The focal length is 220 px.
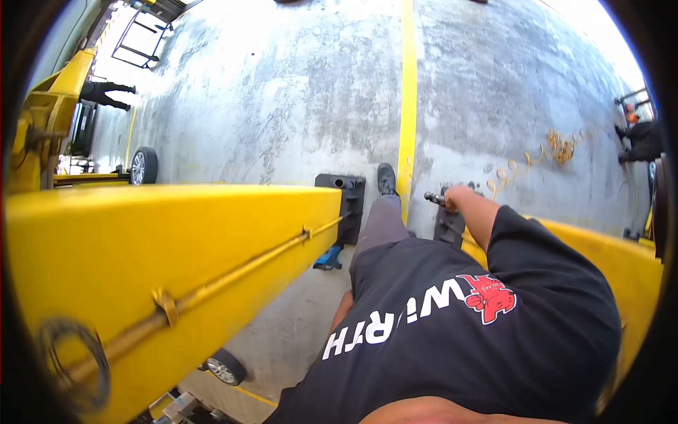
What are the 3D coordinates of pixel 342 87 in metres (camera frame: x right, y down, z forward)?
(0.019, -0.837, 1.337)

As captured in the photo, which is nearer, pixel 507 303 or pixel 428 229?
pixel 507 303

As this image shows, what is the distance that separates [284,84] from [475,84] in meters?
1.406

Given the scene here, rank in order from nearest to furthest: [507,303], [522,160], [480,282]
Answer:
[507,303], [480,282], [522,160]

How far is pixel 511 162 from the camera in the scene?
107.5 cm

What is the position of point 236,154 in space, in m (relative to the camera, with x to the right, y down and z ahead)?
(-0.808, -0.425, 1.526)

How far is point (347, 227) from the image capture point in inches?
56.13

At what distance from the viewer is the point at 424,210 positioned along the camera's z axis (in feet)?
4.308

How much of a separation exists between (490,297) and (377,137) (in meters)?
1.296

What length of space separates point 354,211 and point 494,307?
1.223 metres

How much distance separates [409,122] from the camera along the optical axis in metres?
1.277

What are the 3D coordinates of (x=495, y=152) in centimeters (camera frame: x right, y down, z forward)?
(105.3, -38.1, 115.3)

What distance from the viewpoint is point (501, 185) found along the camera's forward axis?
3.701 ft

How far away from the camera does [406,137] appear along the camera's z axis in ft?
4.229

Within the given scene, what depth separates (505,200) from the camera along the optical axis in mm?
1122

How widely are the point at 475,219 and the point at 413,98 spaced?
115.9 cm

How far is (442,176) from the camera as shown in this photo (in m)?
1.278

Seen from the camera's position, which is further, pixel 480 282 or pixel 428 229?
pixel 428 229

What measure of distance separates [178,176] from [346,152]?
166.4 cm

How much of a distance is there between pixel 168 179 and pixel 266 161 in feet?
4.285

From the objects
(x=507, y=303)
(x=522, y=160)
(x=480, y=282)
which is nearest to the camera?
(x=507, y=303)

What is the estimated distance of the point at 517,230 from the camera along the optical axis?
0.221 metres
